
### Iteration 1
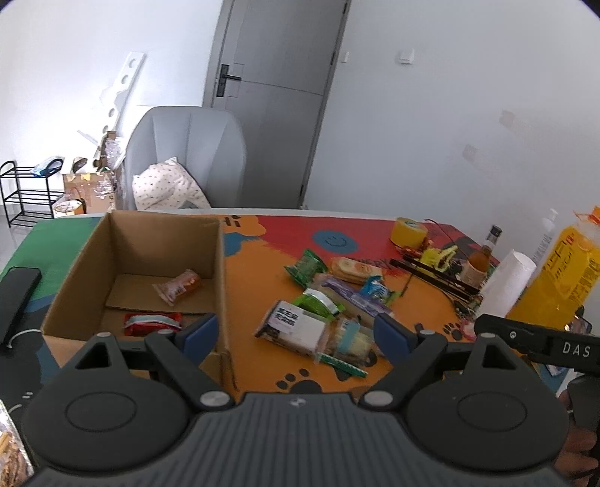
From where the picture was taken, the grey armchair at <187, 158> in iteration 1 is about 39.4 inches away.
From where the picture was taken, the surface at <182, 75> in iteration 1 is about 57.4 inches away.

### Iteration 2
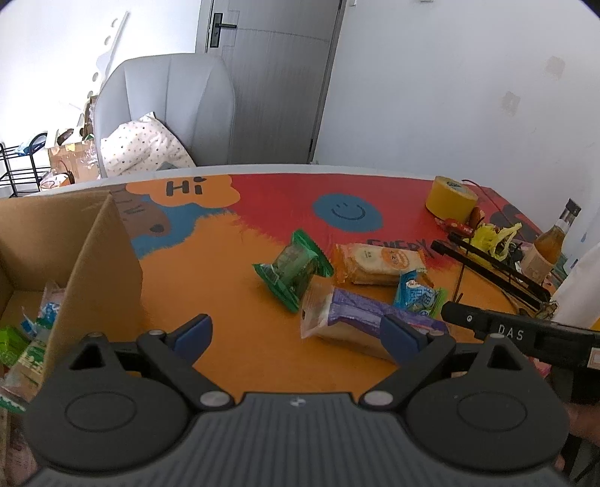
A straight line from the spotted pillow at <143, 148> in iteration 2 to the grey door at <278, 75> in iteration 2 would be 47.6 inches long.
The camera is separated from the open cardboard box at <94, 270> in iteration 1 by 9.9 inches.
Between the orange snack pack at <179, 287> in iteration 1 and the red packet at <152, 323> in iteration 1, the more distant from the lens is the orange snack pack.
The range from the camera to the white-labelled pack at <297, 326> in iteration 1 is 12.5 inches.
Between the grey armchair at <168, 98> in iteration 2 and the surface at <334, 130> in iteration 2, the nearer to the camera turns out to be the grey armchair at <168, 98> in iteration 2.
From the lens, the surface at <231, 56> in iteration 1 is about 58.3 inches away.
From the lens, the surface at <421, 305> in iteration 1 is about 17.4 inches away.
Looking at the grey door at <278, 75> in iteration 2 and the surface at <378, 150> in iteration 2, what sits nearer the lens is the surface at <378, 150> in iteration 2.
